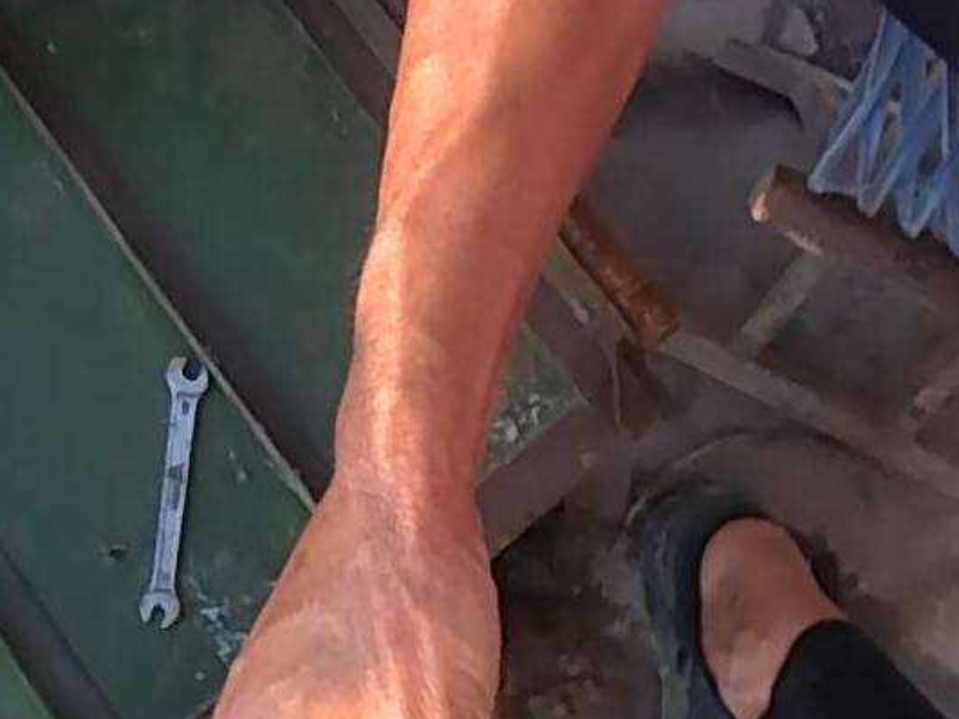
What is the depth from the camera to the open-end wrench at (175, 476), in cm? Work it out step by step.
Edges: (189, 358), (160, 629)
Actual size parallel to the image plane ≈ 10.9 cm
Size in pixels = sqrt((189 - 160)^2 + (629 - 358)^2) = 273 px
Focal length ≈ 1070 px
Depth = focal length * actual size / size in pixels = 1070 * 10.9 / 273 = 42.7 cm
